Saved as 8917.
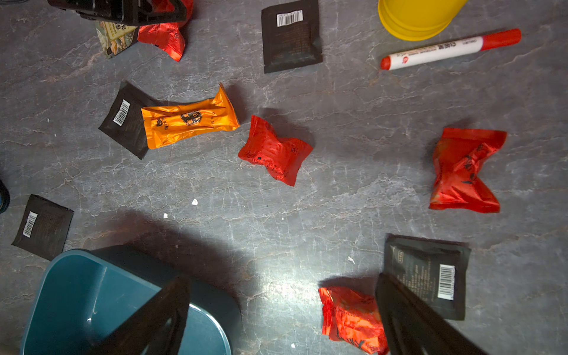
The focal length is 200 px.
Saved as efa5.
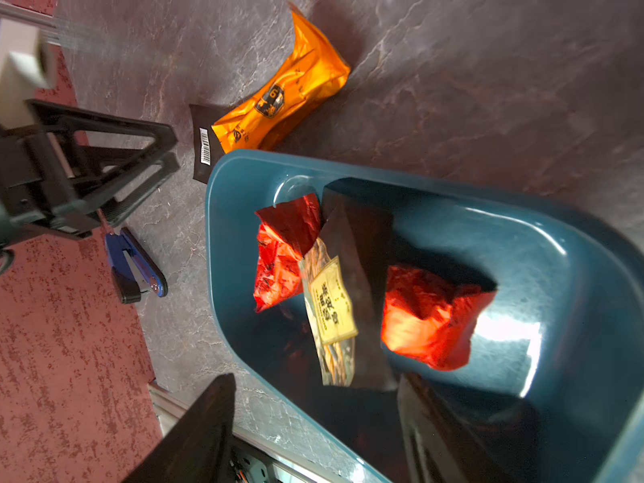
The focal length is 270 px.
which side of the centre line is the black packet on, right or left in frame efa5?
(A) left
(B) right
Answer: (A) left
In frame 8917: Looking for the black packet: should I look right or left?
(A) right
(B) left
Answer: (A) right
